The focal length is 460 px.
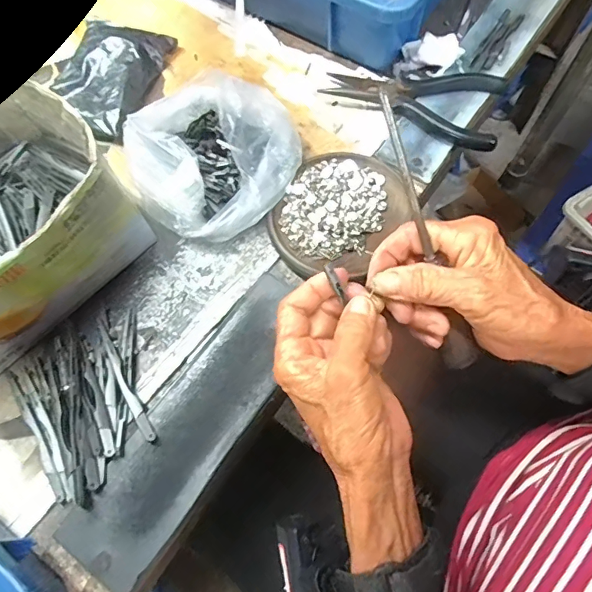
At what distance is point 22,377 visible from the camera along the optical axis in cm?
32.7

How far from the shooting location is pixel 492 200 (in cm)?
108.9

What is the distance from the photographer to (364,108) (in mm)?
415

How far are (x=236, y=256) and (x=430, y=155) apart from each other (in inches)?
7.19

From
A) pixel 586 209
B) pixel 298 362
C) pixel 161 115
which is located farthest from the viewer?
pixel 586 209

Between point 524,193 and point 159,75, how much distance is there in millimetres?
875

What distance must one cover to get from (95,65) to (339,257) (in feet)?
0.963

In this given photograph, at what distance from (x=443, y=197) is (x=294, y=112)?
0.548 meters

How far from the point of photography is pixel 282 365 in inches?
10.46

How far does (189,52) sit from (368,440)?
1.329 ft

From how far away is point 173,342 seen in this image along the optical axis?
336mm

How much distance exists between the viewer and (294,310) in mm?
280

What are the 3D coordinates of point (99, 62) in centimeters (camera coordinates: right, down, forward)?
(-18.0, -21.5, 42.6)

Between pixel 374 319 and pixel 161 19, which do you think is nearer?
pixel 374 319

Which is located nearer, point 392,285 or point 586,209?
point 392,285

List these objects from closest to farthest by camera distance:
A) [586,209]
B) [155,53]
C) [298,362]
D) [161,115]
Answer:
[298,362] → [161,115] → [155,53] → [586,209]

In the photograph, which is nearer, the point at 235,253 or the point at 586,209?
the point at 235,253

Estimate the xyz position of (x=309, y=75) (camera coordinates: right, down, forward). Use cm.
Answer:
(1.2, -20.7, 43.6)

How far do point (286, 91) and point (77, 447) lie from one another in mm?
342

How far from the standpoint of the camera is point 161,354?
0.333m

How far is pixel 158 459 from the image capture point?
11.52 inches

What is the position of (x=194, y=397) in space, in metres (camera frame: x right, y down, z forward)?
(-0.068, 0.068, 0.308)

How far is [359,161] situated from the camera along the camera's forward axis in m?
0.374
